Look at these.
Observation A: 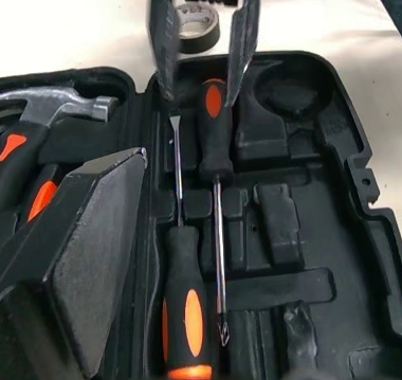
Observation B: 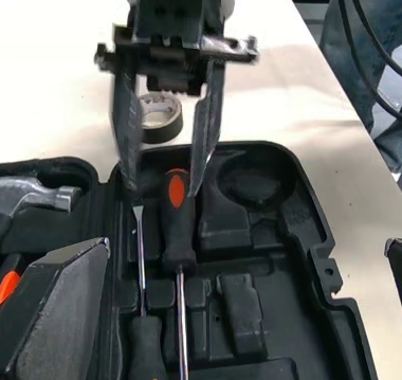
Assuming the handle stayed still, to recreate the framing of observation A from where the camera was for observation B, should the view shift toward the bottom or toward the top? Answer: Toward the bottom.
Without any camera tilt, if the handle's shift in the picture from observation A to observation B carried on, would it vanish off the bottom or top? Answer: Bottom.
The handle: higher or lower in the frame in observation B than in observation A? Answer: Lower.
